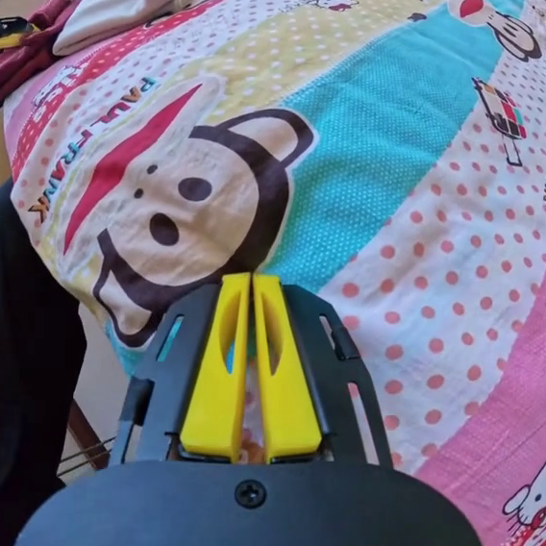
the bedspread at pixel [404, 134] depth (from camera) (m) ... 0.146
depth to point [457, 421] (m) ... 0.098
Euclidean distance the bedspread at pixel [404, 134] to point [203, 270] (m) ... 0.145
